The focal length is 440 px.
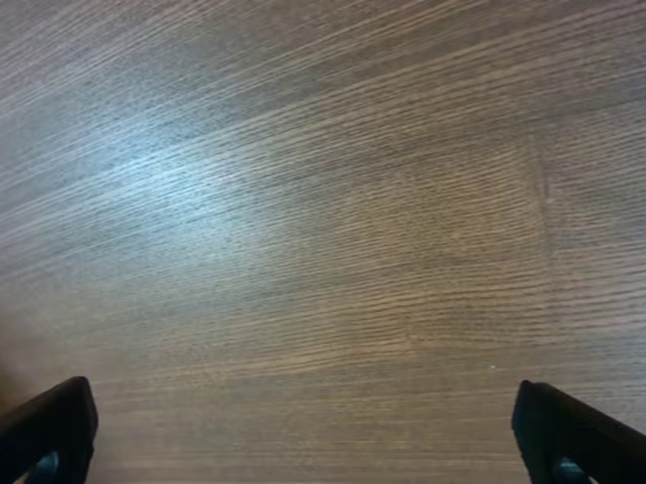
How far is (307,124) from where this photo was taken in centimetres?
22.3

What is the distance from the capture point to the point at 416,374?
0.246 meters

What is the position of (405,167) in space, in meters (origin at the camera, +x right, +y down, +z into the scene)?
(0.041, -0.037, 0.216)

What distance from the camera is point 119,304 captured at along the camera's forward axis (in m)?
0.295

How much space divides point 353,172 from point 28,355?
0.300m

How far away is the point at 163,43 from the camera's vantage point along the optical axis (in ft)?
0.762

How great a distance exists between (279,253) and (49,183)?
165 millimetres

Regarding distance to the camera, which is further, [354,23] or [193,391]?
[193,391]

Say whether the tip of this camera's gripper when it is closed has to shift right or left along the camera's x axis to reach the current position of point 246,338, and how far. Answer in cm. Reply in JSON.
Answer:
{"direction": "left", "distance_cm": 4.6}

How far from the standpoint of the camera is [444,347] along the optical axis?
0.778ft

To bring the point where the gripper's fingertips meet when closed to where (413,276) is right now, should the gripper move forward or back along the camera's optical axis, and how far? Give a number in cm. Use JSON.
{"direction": "forward", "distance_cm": 13.6}

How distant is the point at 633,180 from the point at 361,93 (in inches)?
4.98

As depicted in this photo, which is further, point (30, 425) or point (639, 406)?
point (639, 406)

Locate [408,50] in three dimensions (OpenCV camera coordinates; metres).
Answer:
(0.039, -0.088, 0.200)

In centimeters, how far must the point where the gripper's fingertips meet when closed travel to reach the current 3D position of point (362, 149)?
15.0

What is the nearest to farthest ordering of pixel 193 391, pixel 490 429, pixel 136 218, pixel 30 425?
pixel 30 425
pixel 490 429
pixel 136 218
pixel 193 391

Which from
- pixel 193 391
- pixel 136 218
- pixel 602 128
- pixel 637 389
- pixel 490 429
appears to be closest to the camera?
pixel 602 128

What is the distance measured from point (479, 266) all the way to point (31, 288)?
30.8 cm

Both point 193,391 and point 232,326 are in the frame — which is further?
point 193,391

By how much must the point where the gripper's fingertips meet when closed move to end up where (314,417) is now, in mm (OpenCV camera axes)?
(-4, 76, 180)

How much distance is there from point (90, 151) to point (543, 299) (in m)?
0.270

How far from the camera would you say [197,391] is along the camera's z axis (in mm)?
297

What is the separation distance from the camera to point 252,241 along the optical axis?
0.826 ft

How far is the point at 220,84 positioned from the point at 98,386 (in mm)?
244

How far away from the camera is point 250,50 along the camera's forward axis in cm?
22.0

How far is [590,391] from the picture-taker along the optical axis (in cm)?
22.2

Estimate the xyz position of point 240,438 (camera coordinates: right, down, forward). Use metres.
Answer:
(-0.057, 0.136, 0.298)
